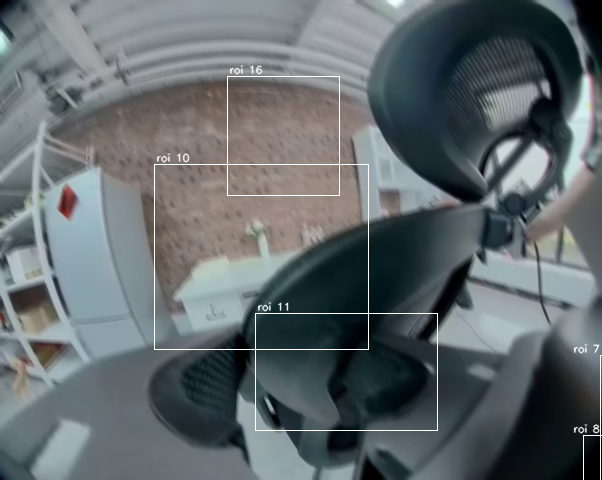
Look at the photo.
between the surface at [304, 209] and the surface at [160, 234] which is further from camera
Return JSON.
{"value": "surface at [304, 209]"}
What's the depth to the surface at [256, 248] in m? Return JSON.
{"value_m": 1.49}
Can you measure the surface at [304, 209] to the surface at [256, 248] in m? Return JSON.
{"value_m": 0.61}
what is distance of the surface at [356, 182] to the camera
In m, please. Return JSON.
{"value_m": 1.85}
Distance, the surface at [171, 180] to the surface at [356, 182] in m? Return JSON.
{"value_m": 1.90}
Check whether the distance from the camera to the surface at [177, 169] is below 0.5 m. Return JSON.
{"value": false}
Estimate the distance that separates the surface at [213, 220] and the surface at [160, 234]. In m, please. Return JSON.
{"value_m": 0.48}
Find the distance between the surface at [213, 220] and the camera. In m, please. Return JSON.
{"value_m": 1.32}
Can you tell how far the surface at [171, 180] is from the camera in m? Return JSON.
{"value_m": 1.14}
